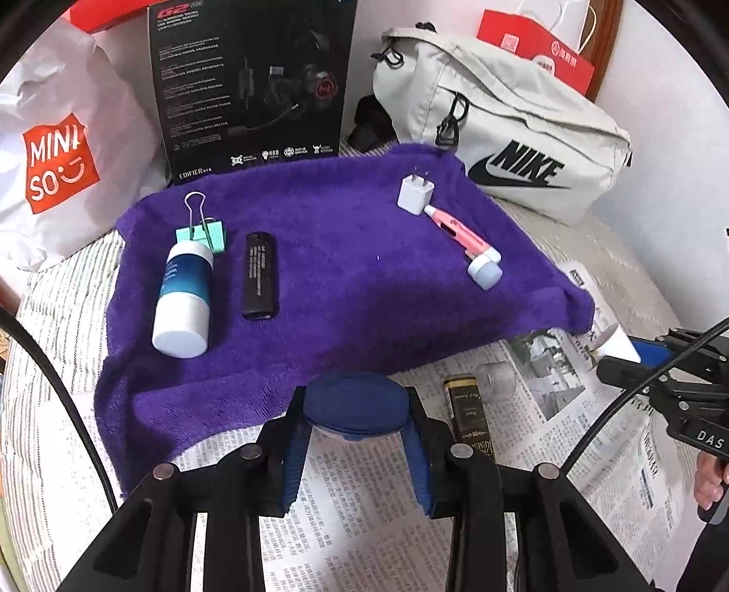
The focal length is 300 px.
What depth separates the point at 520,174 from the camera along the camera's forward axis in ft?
0.990

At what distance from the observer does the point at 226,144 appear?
0.276 meters

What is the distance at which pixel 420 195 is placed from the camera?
0.885 ft

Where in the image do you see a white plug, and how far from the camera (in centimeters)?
(415, 192), 27.0 centimeters

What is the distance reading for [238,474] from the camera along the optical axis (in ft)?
0.203

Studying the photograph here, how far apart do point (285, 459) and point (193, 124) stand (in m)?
0.326

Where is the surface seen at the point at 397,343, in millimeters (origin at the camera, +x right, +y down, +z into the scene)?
(17, 25, 154)

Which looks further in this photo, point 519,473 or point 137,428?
point 137,428

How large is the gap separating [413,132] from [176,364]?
333mm

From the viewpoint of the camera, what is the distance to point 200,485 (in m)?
0.061

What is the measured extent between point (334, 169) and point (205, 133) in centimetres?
15.2

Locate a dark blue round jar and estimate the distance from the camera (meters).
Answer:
(353, 402), 0.097 meters

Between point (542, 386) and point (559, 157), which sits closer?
point (542, 386)

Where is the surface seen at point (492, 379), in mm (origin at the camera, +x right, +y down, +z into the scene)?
(90, 57, 187)

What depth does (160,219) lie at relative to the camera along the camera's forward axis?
0.705 feet

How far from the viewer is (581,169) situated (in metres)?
0.277

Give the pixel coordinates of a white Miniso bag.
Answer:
[56,149]

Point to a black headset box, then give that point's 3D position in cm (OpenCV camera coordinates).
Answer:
[251,76], at (-11.2, -22.9, 22.7)

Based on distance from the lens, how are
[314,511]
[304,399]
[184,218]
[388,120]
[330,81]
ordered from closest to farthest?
[304,399] → [314,511] → [184,218] → [330,81] → [388,120]

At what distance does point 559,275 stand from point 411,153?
0.679ft

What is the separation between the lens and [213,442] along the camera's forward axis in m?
0.138

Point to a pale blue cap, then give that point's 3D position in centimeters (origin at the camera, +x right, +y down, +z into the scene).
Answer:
(485, 272), at (9.7, -2.0, 22.3)

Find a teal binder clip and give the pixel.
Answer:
(201, 233)
